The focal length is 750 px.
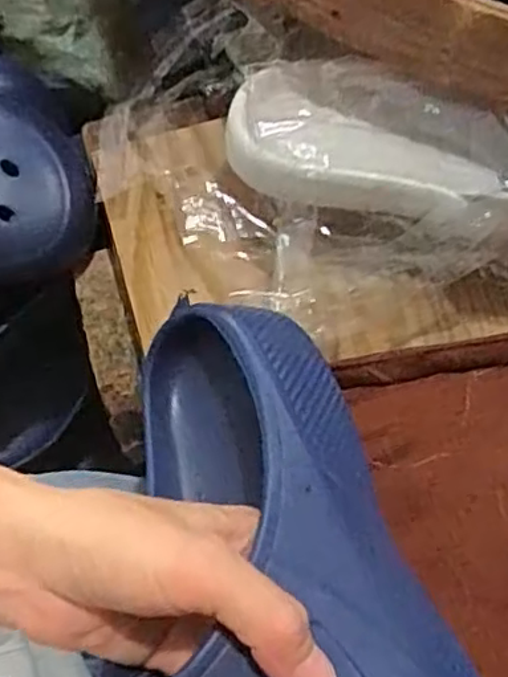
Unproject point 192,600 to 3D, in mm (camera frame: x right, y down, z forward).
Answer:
(-18, 77, 218)

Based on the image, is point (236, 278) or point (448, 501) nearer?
point (448, 501)

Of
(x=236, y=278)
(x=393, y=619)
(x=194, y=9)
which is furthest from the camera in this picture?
(x=194, y=9)

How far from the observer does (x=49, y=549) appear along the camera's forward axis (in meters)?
0.233

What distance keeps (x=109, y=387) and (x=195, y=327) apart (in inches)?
4.51

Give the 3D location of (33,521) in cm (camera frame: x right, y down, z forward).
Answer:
(-6.9, 5.8, 24.0)

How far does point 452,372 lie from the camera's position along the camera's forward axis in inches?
15.17

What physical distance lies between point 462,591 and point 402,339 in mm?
131

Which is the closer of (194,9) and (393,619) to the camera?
(393,619)

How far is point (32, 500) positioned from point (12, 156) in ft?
0.784

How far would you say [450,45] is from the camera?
336 mm

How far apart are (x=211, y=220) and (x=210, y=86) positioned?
0.083m

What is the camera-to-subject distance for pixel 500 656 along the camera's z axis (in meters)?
0.336

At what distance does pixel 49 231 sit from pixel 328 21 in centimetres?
18.4

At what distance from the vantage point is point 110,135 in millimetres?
449

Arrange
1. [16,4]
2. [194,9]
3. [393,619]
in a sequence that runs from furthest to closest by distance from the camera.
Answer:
[16,4]
[194,9]
[393,619]

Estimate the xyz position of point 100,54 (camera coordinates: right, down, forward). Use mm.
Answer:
(-175, -324, 901)

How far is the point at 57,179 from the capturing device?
0.422 m

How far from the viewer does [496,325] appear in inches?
15.71

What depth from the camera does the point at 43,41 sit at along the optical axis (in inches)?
34.86

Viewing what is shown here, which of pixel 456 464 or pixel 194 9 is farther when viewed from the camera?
pixel 194 9

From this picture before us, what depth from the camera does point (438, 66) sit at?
13.61 inches

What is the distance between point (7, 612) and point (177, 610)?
6.4cm
